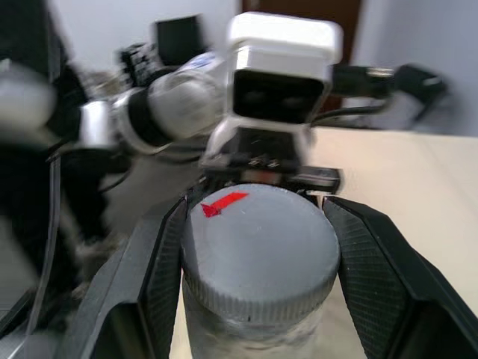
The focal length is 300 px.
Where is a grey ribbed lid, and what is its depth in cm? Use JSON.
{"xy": [261, 259], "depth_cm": 7.9}
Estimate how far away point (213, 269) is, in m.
0.08
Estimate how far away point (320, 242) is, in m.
0.08
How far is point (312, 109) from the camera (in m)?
0.15
